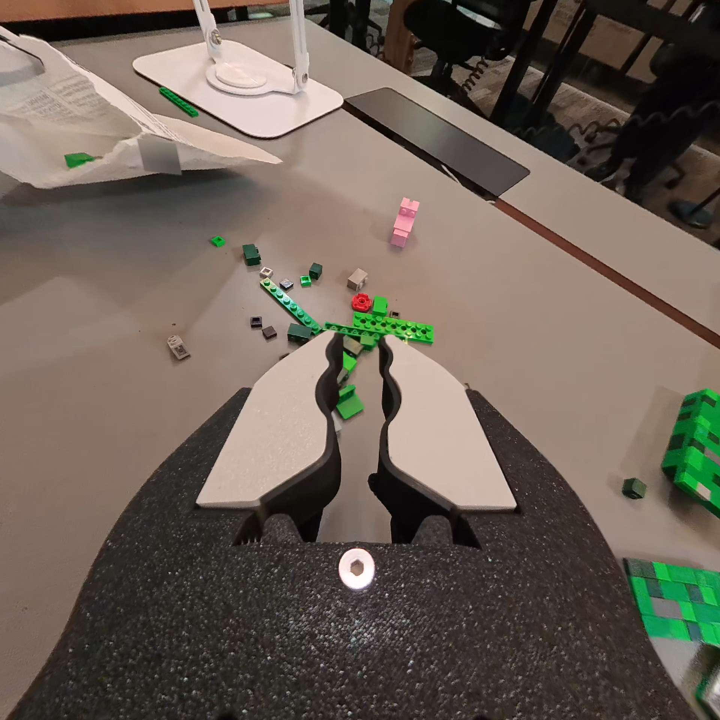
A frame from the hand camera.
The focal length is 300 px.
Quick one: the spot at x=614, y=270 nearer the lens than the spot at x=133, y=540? No
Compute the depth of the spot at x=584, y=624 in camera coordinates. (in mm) 46 mm
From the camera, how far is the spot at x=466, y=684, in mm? 39 mm
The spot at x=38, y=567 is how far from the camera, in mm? 140 mm
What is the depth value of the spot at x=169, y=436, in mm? 176 mm
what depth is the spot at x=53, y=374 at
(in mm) 183 mm
